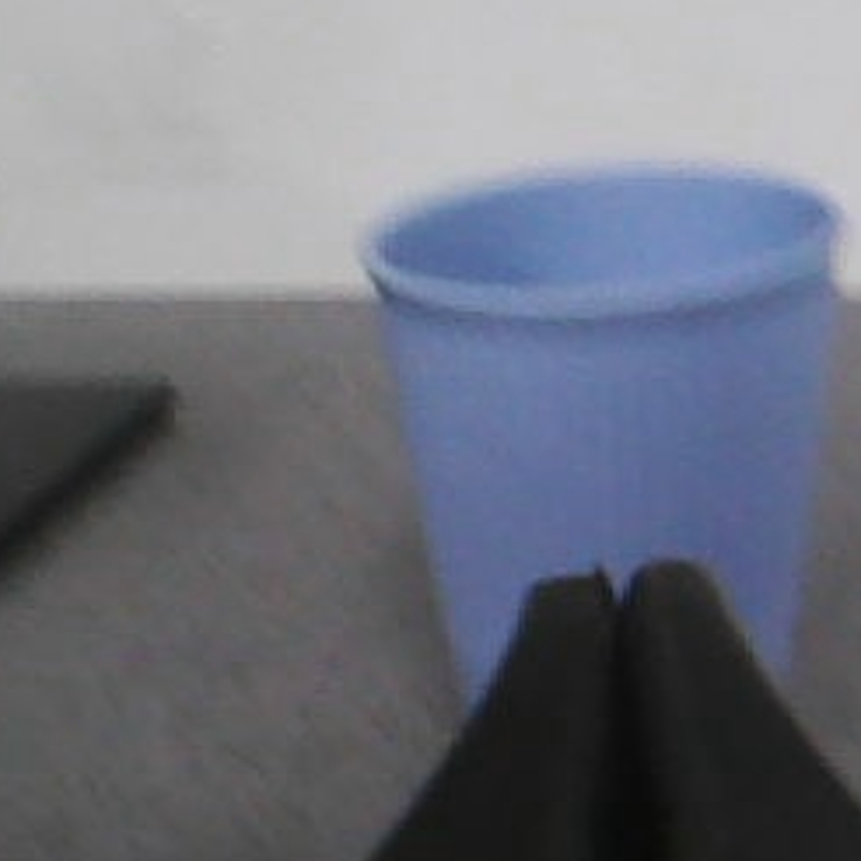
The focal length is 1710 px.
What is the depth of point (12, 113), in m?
0.597
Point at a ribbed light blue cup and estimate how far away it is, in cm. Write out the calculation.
Pixel: (610, 337)
Endpoints: (410, 442), (821, 405)
Span in pixels = sqrt((821 - 410)^2 + (442 - 405)^2) = 413 px
Physical span ≈ 6.2 cm
Distance from the camera = focal length * physical span / span in pixels = 1710 * 6.2 / 413 = 25.7 cm
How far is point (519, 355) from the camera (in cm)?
23.6
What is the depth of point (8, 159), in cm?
60.2
